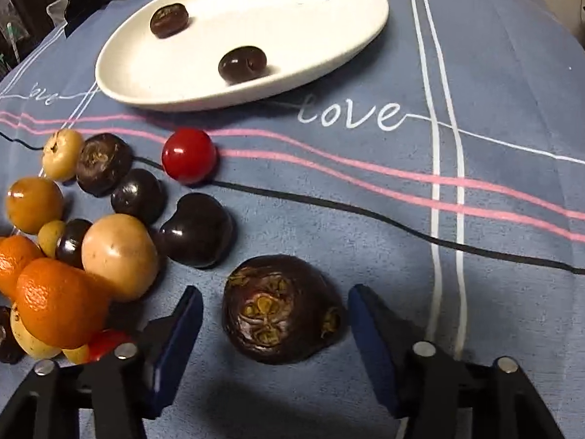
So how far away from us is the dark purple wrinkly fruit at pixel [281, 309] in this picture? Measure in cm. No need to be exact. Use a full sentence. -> From the lens, the dark purple wrinkly fruit at pixel [281, 309] is about 10 centimetres away.
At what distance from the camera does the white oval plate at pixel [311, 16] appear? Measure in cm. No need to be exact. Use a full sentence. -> In this image, the depth of the white oval plate at pixel [311, 16] is roughly 23 centimetres.
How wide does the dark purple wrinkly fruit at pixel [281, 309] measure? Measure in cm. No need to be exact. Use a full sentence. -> From the image, the width of the dark purple wrinkly fruit at pixel [281, 309] is estimated at 4 centimetres.
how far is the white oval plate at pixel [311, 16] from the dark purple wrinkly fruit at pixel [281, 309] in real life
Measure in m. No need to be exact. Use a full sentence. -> The Euclidean distance from the dark purple wrinkly fruit at pixel [281, 309] to the white oval plate at pixel [311, 16] measures 0.25 metres.
